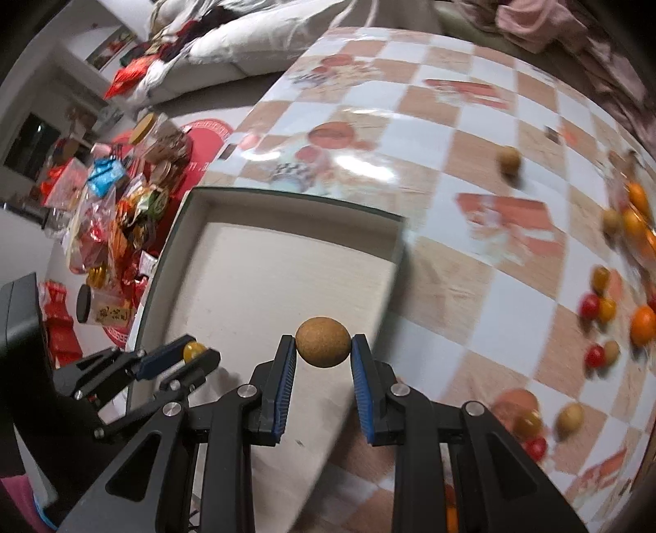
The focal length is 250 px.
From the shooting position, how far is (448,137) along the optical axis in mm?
188

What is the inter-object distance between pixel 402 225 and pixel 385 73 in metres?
0.238

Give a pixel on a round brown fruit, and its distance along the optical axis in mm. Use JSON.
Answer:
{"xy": [323, 342], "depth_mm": 107}

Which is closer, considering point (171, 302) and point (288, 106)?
point (171, 302)

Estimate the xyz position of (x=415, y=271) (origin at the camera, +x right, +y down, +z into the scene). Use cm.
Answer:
(6.8, -0.6, 17.5)

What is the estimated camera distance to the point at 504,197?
0.162 meters

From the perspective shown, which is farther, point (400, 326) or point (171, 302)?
point (171, 302)

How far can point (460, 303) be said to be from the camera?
16.0cm

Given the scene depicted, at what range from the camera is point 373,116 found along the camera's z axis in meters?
0.217

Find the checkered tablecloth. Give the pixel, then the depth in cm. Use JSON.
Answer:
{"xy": [472, 135], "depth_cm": 18.1}

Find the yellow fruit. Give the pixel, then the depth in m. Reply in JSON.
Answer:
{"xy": [194, 351], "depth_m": 0.168}

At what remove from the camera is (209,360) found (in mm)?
164

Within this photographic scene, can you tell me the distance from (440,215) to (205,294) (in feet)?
0.712

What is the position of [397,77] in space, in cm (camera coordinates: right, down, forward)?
(9.2, -24.6, 22.3)

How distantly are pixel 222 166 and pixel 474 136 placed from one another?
27.8cm

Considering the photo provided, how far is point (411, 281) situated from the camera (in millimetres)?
174

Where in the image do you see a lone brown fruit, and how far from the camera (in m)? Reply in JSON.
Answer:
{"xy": [509, 161], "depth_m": 0.149}

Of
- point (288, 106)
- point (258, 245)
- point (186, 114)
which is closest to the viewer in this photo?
point (258, 245)

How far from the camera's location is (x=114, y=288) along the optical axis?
1.691 feet

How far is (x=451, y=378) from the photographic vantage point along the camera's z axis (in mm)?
150

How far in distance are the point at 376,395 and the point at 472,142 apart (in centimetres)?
23.2
